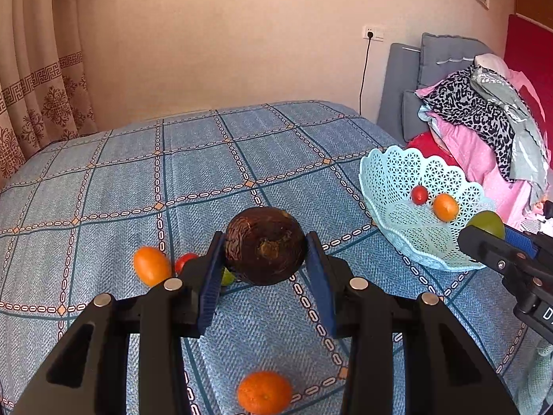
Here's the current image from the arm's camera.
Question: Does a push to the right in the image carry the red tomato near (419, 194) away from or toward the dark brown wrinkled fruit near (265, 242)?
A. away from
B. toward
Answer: A. away from

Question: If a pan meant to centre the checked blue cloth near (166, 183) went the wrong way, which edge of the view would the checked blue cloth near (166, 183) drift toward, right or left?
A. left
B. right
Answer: A. left

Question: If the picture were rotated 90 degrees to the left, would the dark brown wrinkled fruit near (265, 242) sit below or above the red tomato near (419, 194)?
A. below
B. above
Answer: A. below

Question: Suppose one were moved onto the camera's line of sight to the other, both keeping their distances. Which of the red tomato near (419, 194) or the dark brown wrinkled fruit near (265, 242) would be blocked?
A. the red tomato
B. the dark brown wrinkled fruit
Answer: A. the red tomato

